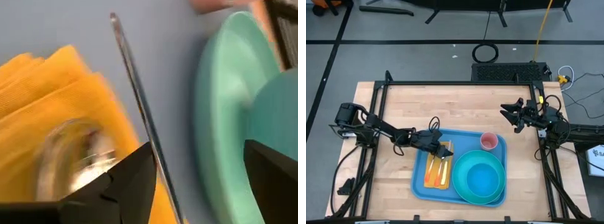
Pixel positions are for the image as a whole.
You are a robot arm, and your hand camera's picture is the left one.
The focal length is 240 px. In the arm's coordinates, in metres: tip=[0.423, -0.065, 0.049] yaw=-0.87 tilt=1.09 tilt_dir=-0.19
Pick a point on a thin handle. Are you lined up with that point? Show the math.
Thin handle: pixel (145, 112)
Where the gripper would land if lowered straight down: (119, 151)
Offset right in the picture: about 0.021 m
Offset up in the picture: about 0.026 m
Picture right, in the arm's axes = (cos(yaw), sin(yaw)) = (cos(-0.87), sin(-0.87)) = (0.645, -0.764)
Picture up, in the arm's axes = (-sin(yaw), cos(yaw)) = (0.764, 0.645)
Move = offset right * picture right + offset up * picture up = 0.021 * (0.645, -0.764) + 0.026 * (0.764, 0.645) = (0.033, 0.001) m
Target = tip + move = (0.423, -0.065) + (0.033, 0.001) = (0.456, -0.064) m
Distance to move = sqrt(0.033^2 + 0.001^2) = 0.033 m
Lined up (within 0.02 m)? 0.033 >= 0.02, so no
